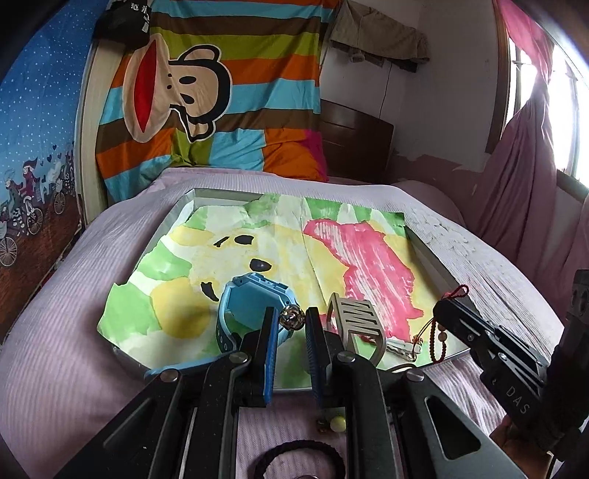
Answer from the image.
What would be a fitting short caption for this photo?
Robot grippers at a painted tray
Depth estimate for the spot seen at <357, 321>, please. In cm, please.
13.2 centimeters
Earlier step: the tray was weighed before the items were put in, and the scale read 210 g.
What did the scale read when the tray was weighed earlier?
The scale read 210 g.
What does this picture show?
Black robot grippers work around a tray with a colourful painted lining, holding a few small items, on a pale purple bed cover in a bedroom.
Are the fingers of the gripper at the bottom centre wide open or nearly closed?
Nearly closed
